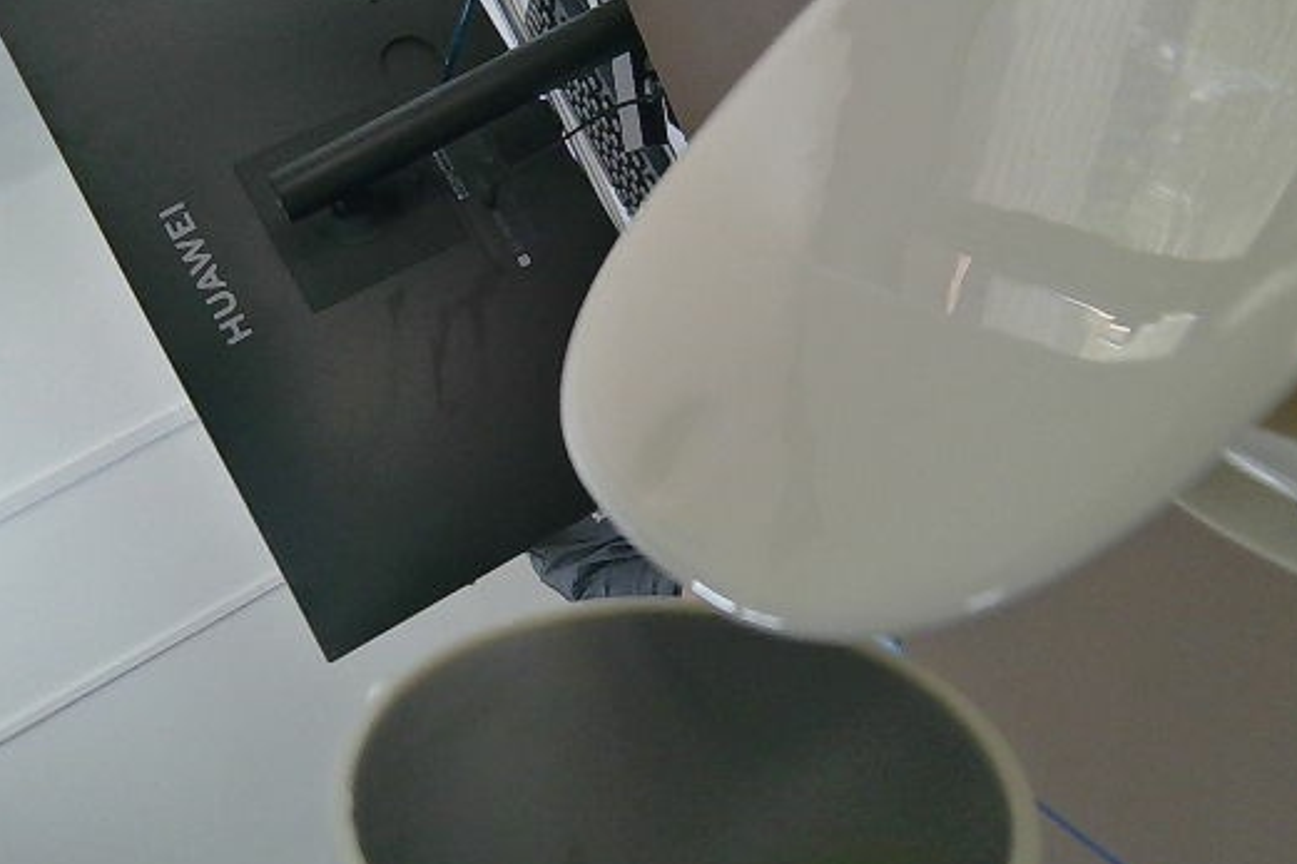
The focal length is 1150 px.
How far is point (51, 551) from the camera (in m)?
2.448
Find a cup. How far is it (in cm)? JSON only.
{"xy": [576, 800], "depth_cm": 17.2}
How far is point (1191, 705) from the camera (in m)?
0.510
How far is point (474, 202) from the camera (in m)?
0.810
